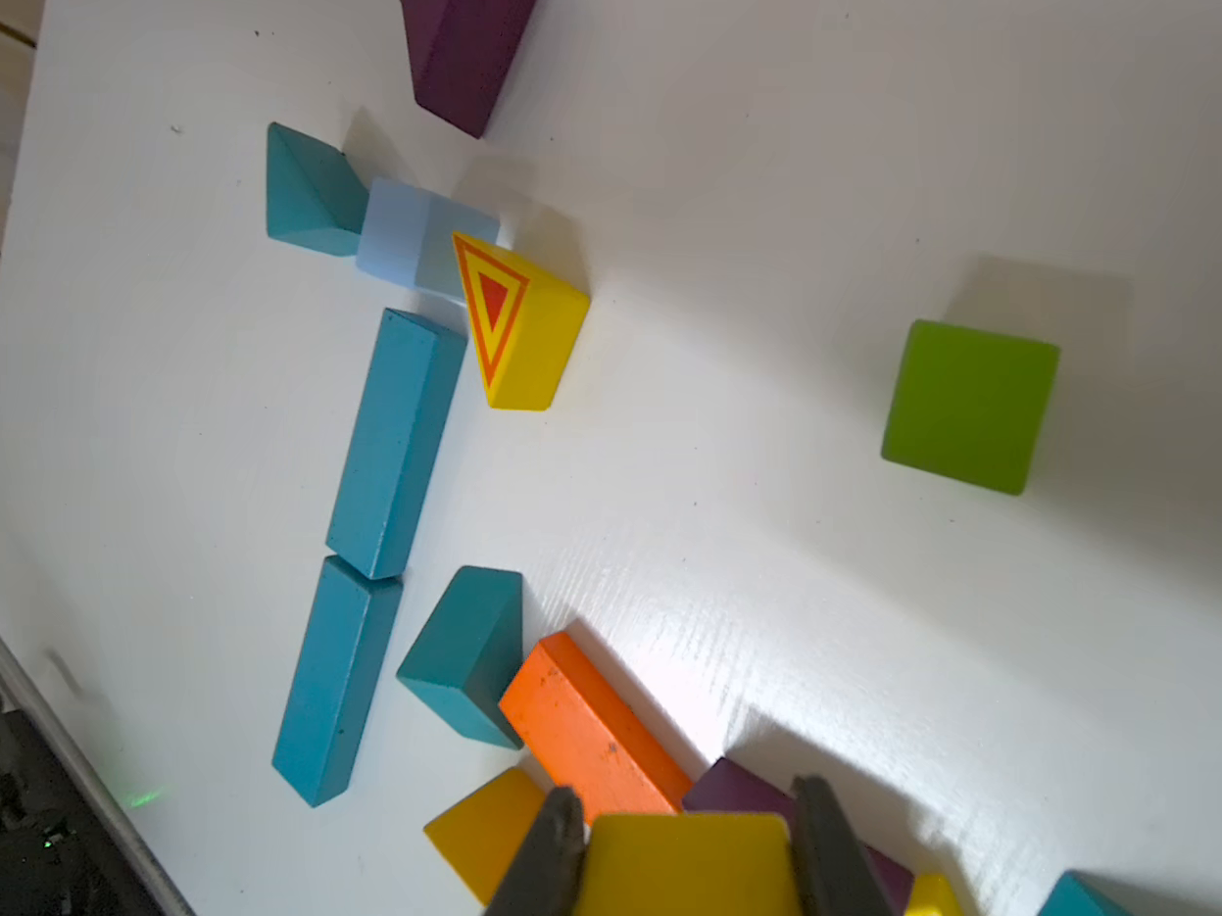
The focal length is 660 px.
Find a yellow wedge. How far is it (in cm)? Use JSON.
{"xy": [517, 322], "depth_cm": 19.6}
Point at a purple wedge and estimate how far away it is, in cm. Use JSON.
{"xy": [473, 17], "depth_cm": 21.4}
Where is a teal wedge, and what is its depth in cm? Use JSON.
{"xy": [310, 193], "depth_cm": 23.7}
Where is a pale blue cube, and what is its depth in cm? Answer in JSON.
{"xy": [425, 234], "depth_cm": 21.1}
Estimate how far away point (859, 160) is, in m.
0.18
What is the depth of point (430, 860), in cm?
24.4
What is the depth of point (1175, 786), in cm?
14.9
